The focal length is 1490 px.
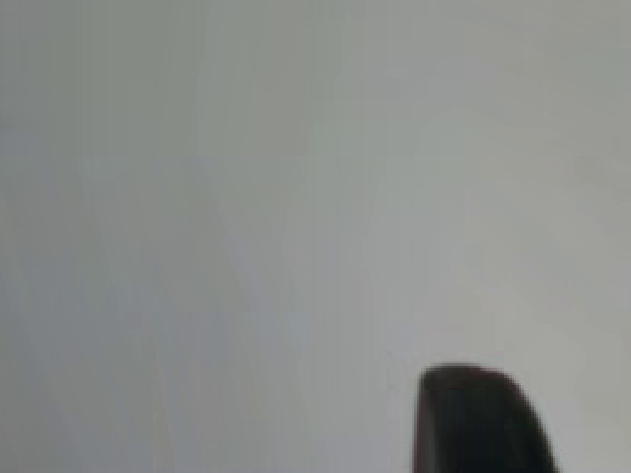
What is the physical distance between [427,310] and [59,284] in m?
0.115

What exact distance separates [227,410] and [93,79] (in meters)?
0.113

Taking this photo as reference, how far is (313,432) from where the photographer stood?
0.464 m

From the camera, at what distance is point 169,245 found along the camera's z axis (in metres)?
0.468

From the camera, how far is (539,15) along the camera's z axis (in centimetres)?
48.3

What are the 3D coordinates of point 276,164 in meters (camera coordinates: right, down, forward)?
(-0.012, -0.023, 0.473)

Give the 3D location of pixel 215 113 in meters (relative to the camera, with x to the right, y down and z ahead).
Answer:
(-0.032, -0.039, 0.474)

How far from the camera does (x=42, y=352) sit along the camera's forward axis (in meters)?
0.463

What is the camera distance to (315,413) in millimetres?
465

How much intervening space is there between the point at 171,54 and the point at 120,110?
0.025m

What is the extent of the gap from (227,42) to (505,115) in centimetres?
9.1

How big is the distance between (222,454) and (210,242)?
0.065 meters

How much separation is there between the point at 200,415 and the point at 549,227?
0.403 ft

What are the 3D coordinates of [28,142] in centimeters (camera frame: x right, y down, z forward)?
(-9.2, -3.0, 47.0)

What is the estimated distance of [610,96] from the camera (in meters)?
0.481

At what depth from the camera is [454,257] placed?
473 mm

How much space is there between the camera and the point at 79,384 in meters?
0.462

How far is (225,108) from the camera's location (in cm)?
47.4
